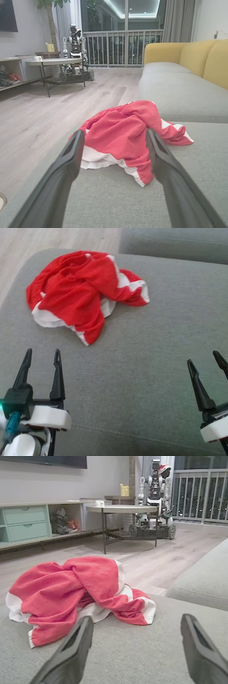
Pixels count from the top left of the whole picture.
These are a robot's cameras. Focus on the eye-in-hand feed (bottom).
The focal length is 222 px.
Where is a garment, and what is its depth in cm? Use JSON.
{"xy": [71, 591], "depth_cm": 39.0}
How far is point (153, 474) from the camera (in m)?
2.771
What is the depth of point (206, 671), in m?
0.079
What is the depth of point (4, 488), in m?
2.103
